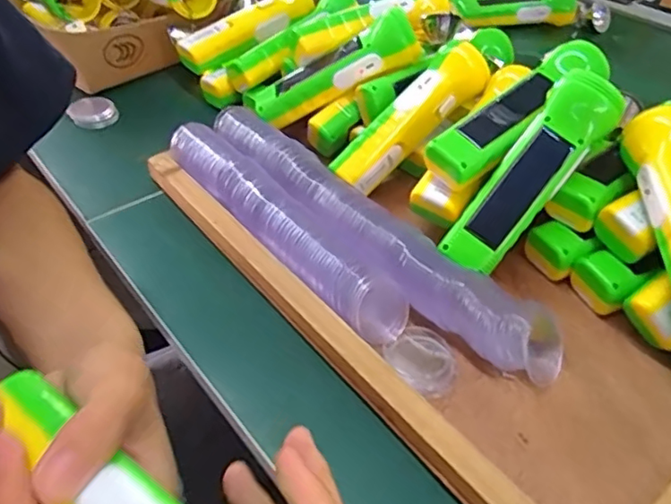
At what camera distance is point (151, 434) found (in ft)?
0.89

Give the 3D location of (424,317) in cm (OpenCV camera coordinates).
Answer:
(6.2, 4.6, 40.5)

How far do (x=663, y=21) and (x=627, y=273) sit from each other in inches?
25.71

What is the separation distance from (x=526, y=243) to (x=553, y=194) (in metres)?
0.05

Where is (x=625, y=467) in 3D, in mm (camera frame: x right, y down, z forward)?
(167, 124, 331)

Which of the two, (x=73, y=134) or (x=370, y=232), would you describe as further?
(x=73, y=134)

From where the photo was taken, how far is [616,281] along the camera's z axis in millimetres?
402

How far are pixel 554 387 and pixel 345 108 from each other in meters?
0.31

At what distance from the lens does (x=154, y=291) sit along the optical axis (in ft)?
1.57

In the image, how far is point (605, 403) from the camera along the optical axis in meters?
0.36

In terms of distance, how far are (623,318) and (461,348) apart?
0.12m

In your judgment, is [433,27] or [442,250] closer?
[442,250]

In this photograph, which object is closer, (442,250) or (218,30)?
(442,250)

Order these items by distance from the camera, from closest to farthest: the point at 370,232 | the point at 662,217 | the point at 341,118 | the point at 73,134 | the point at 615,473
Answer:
the point at 615,473
the point at 662,217
the point at 370,232
the point at 341,118
the point at 73,134

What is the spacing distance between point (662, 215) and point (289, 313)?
25.8cm

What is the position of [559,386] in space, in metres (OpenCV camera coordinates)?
(0.144, 0.086, 0.371)

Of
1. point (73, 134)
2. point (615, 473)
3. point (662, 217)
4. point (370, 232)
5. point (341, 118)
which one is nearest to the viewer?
point (615, 473)

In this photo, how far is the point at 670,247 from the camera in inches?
14.36

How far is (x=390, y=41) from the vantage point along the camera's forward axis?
51.9 centimetres

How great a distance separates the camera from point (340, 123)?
53.9 cm

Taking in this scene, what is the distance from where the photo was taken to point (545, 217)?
1.475ft

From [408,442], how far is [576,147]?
233 mm

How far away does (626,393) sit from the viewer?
36.9 cm
